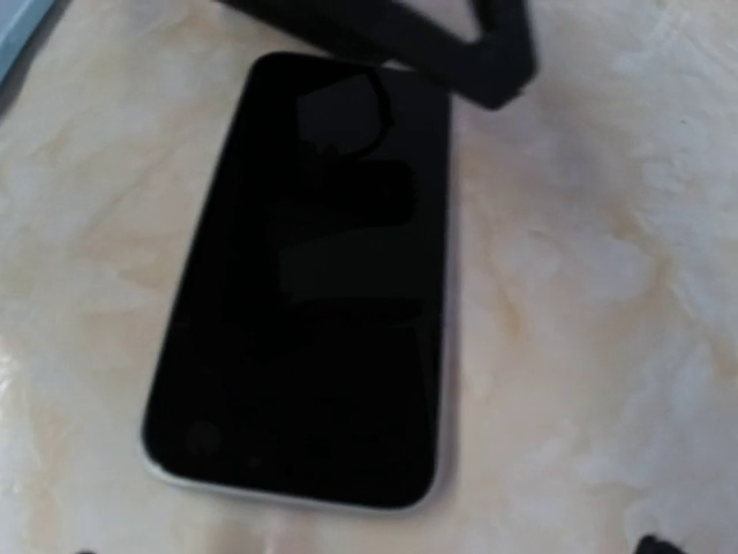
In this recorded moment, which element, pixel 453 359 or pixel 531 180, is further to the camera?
pixel 531 180

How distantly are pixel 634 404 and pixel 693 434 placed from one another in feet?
0.067

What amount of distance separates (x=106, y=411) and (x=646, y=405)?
5.76 inches

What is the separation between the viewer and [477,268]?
0.172 meters

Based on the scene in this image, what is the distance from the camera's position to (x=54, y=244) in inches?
6.32

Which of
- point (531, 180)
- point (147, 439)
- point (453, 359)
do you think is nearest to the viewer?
point (147, 439)

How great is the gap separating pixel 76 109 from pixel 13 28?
4.4cm

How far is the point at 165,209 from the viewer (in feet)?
0.559

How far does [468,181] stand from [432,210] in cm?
2.3

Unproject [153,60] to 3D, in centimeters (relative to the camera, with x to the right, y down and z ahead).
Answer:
(-7.7, -7.9, 20.1)

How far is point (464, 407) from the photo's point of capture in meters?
0.151

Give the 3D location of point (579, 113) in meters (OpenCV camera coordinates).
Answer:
(0.082, -0.062, 0.212)

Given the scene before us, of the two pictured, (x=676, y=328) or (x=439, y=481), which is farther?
(x=676, y=328)

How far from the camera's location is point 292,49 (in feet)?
0.692

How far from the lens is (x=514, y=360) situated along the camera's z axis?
0.521 ft

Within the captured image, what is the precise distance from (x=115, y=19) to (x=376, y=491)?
0.199 meters

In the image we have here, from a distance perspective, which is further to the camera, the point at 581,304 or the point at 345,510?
the point at 581,304

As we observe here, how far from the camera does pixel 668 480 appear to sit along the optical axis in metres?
0.145

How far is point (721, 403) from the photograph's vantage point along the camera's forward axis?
15.9cm

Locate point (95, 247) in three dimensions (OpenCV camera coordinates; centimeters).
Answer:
(-7.8, -0.9, 16.1)

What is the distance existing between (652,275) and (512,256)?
4.8cm

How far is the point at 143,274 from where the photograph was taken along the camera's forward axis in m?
0.159

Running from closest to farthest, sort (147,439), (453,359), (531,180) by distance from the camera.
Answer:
(147,439)
(453,359)
(531,180)
